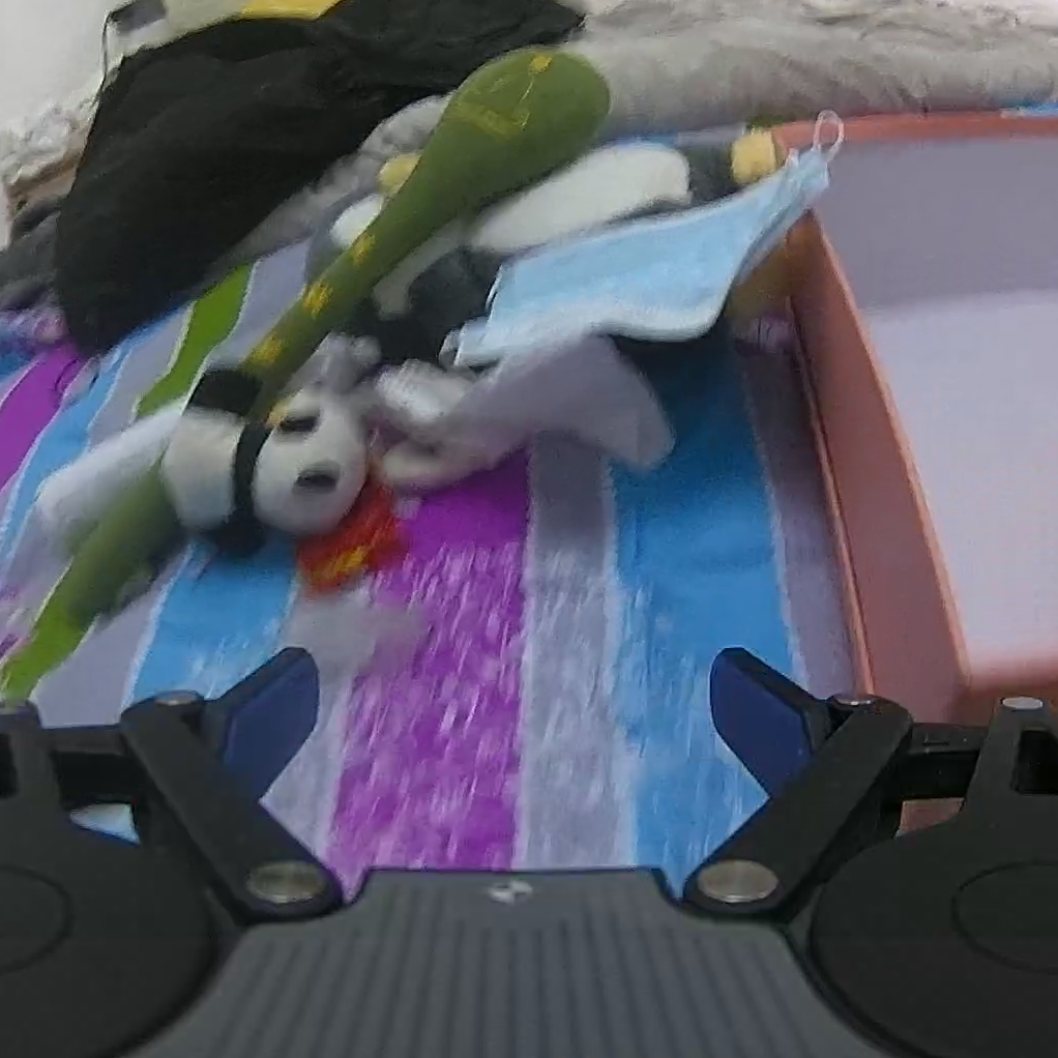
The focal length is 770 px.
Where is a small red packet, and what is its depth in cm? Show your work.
Position in the image: (366, 539)
Opposite edges: (307, 587), (393, 508)
Apparent size = sqrt((393 - 307)^2 + (587 - 508)^2) = 117 px
Actual size ≈ 5.7 cm
Distance from the camera = focal length * actual size / apparent size = 770 * 5.7 / 117 = 37.5 cm
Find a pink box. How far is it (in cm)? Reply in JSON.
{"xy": [1046, 320], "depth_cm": 37.2}
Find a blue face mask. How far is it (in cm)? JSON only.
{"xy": [659, 277], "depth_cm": 32.3}
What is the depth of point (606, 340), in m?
0.31
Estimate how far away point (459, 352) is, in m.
0.33
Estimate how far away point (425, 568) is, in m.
0.35
